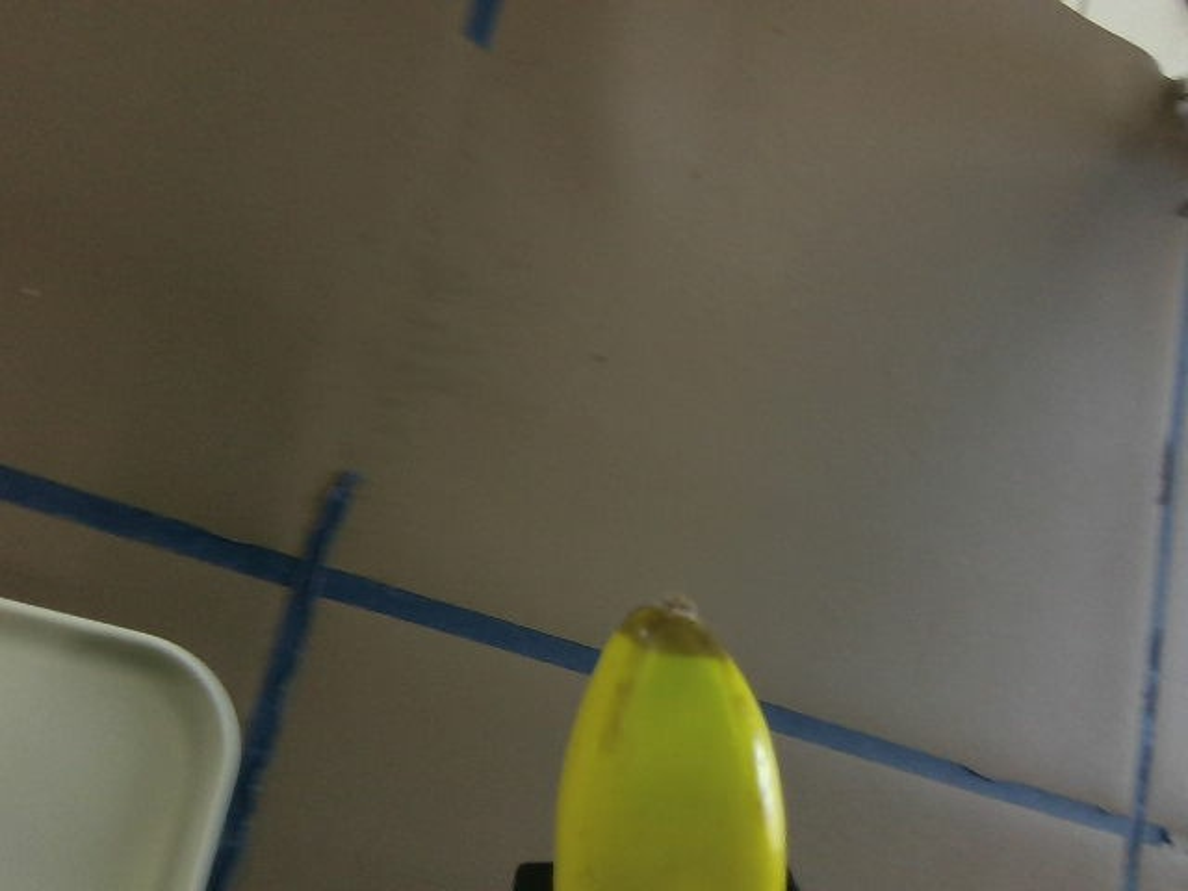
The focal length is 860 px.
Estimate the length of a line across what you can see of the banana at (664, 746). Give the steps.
True span ≈ 3.2 cm
Opposite edges: (568, 746), (771, 746)
Span in the image = 771 − 568 = 203 px
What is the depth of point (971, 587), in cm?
41.7
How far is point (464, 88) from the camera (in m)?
0.330
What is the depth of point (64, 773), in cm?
25.5
